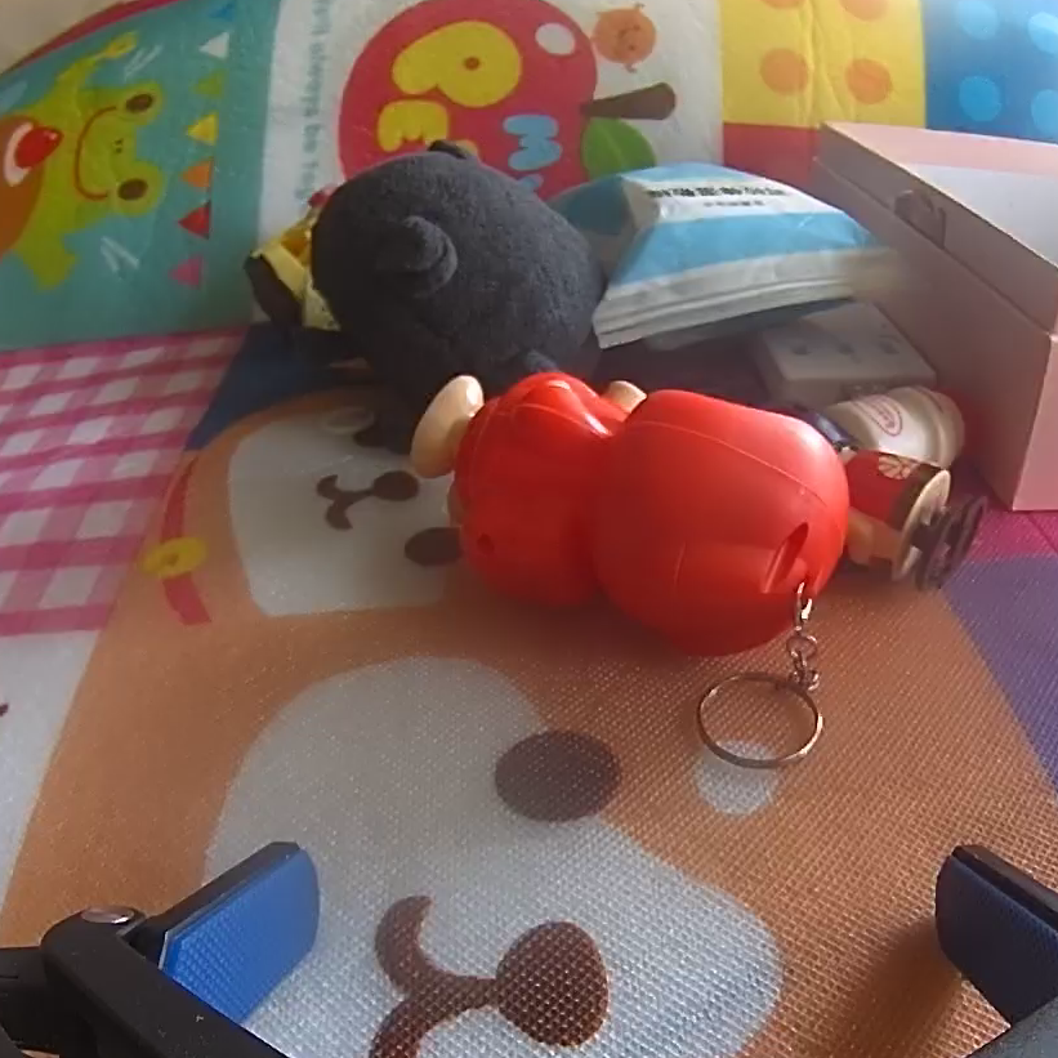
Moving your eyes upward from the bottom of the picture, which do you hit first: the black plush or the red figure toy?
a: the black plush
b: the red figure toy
b
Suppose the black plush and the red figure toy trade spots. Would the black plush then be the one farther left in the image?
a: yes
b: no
b
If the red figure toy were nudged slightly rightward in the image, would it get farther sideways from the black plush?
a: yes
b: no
a
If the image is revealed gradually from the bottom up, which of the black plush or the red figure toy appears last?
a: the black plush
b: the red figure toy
a
